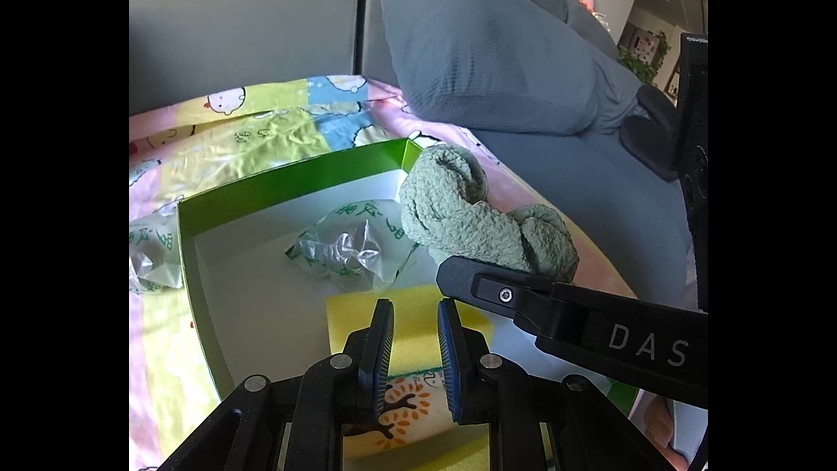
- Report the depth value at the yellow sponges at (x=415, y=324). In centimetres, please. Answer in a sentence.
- The z-distance from the camera to the yellow sponges at (x=415, y=324) is 15.2 centimetres.
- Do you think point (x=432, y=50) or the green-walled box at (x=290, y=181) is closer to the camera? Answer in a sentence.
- Measured from the camera, the closer of point (x=432, y=50) and the green-walled box at (x=290, y=181) is the green-walled box at (x=290, y=181).
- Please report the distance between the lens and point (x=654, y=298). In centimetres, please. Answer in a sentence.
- From the lens, point (x=654, y=298) is about 32.0 centimetres away.
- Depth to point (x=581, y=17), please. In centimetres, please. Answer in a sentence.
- From the lens, point (x=581, y=17) is about 70.9 centimetres away.
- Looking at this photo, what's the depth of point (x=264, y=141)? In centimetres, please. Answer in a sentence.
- The distance from the camera to point (x=264, y=141) is 33.7 centimetres.
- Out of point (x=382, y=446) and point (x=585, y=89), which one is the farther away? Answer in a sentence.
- From the camera's viewpoint, the farther of point (x=382, y=446) and point (x=585, y=89) is point (x=585, y=89).
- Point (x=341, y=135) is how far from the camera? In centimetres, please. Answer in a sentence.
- In camera coordinates, point (x=341, y=135) has a depth of 37.9 centimetres.
